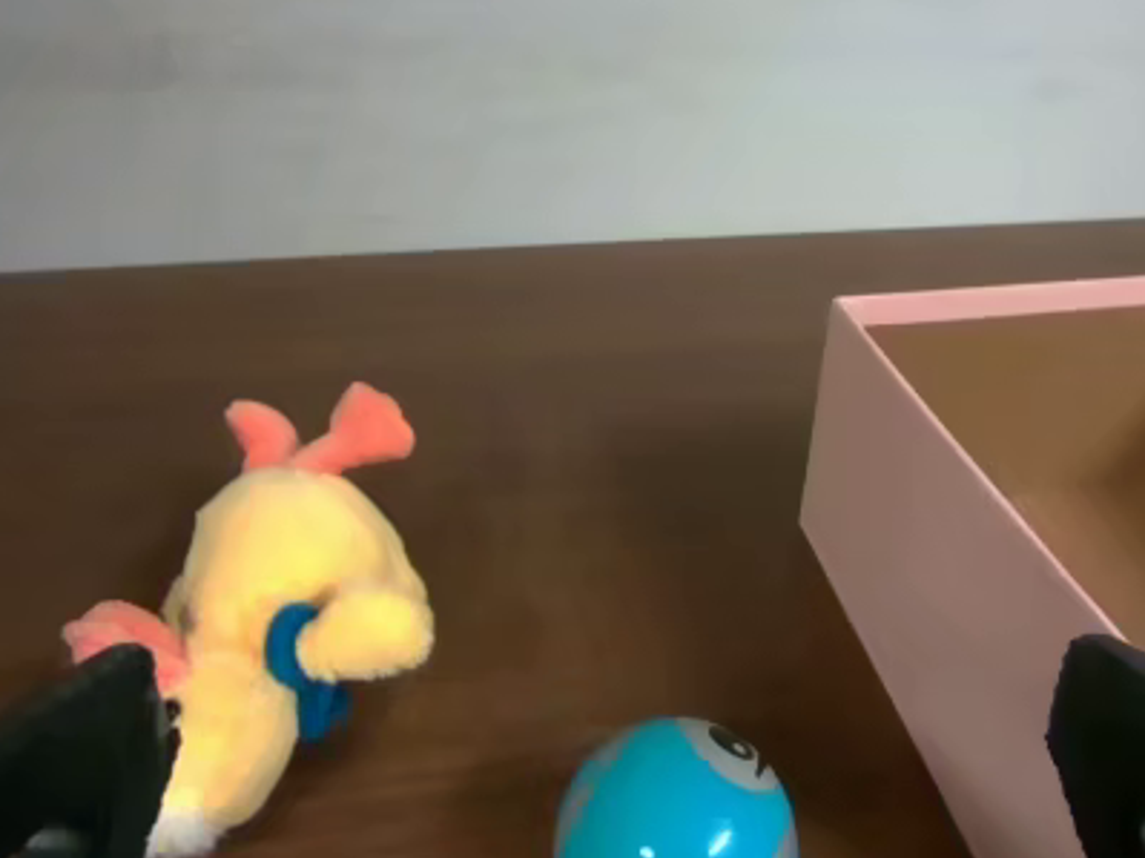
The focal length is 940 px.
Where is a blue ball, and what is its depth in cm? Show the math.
Pixel: (678, 804)
Edge pixels: (566, 796), (784, 796)
Span in pixels = 784 - 566 = 218 px
Actual span ≈ 5.1 cm
Distance from the camera = focal length × actual span / span in pixels = 940 × 5.1 / 218 = 22.0 cm
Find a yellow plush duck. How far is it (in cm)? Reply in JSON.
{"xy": [294, 604], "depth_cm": 26.7}
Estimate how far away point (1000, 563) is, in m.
0.235
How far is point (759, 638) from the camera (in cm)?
32.8
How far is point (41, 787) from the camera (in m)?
0.075
